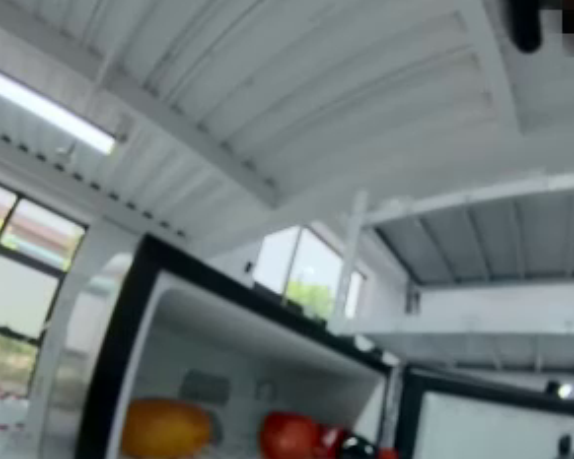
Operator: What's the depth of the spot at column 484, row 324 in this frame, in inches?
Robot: 23.8 inches.
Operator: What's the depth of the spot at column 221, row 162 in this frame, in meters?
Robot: 2.489 meters.
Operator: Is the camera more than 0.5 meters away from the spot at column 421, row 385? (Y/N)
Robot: N.
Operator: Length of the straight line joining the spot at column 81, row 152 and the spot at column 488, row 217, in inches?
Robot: 134.8 inches.
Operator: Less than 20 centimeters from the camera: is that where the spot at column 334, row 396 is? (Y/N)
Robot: N.
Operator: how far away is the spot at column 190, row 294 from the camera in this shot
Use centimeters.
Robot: 23.3 centimeters.
